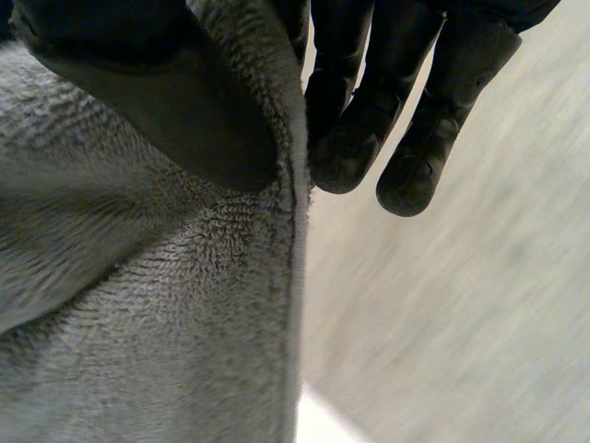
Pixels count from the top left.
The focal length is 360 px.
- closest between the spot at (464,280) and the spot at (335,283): The spot at (464,280)
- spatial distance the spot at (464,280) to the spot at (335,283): 22.1 centimetres
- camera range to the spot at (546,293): 49.0 centimetres
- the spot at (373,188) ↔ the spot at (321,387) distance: 37.1 centimetres
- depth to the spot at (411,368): 57.3 centimetres
